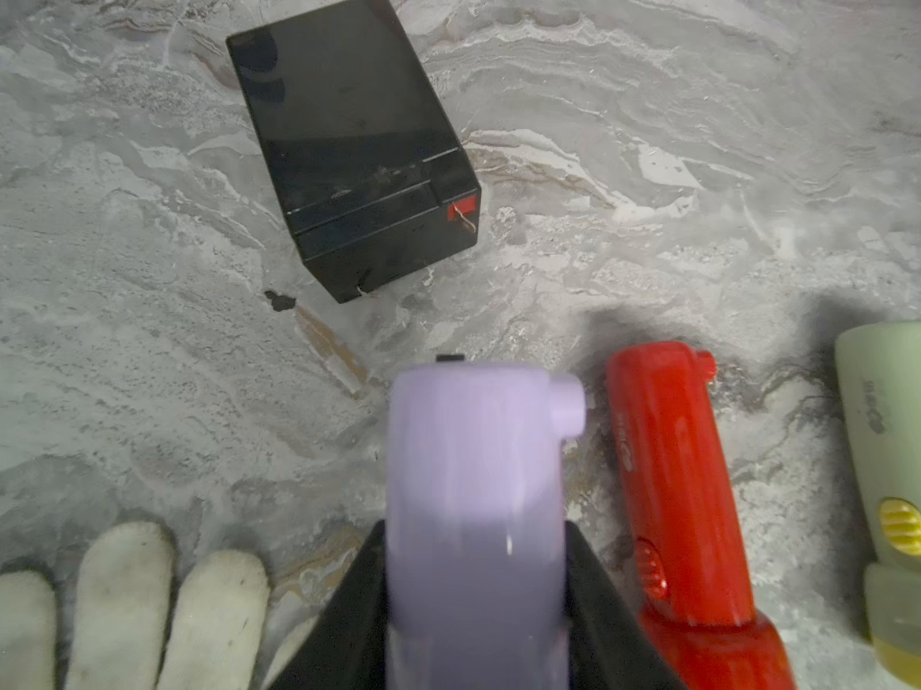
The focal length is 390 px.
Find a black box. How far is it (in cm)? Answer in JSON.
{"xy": [353, 150], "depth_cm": 15.0}
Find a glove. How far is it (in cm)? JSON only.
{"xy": [114, 596], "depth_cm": 14.3}
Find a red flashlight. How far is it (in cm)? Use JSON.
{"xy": [676, 478], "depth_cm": 14.0}
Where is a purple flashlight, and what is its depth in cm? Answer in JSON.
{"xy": [474, 447], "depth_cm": 8.0}
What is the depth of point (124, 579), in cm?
14.5
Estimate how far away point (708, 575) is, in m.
0.133
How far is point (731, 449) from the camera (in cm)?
17.1
